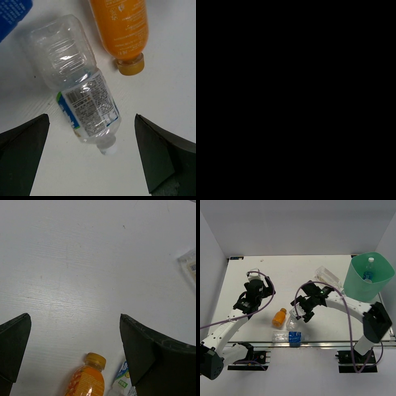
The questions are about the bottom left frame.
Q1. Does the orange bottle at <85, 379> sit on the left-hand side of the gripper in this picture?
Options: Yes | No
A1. No

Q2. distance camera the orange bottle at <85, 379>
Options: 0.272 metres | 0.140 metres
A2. 0.272 metres

